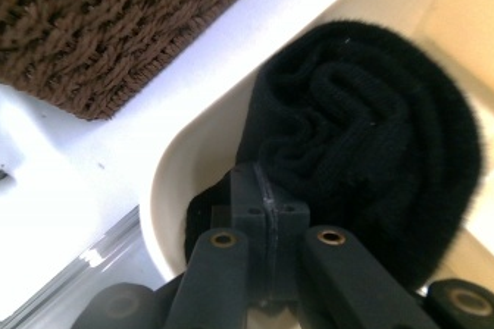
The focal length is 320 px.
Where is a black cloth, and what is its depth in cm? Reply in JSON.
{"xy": [360, 135], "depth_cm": 7.1}
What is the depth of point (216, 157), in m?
0.091
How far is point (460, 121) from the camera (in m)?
0.065
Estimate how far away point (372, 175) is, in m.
0.067
